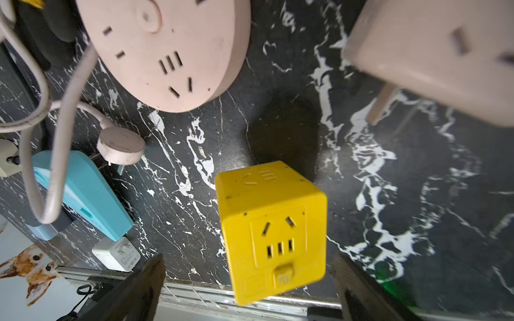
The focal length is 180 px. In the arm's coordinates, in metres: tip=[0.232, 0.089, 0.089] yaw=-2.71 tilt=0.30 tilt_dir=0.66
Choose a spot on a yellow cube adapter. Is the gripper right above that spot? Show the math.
Yellow cube adapter: at (272, 205)
Going straight down, the gripper lands at: (251, 265)
Offset right in the image ≈ 0.006 m
Offset up in the image ≈ 0.028 m
Image right, in the arm's axes = (cos(yaw), sin(yaw)) = (cos(-2.71), sin(-2.71)) = (-0.908, -0.418)
Image up, in the arm's axes = (-sin(yaw), cos(yaw)) = (0.418, -0.908)
Move = offset right × image right + offset up × image up = 0.006 × (-0.908, -0.418) + 0.028 × (0.418, -0.908) = (0.006, -0.028) m
Goal = tip + move = (0.232, 0.089) + (0.006, -0.028) = (0.238, 0.061) m
Length of the move = √(0.006² + (-0.028)²) = 0.029 m
Lined up (within 0.02 m)? 0.029 ≥ 0.02, so no
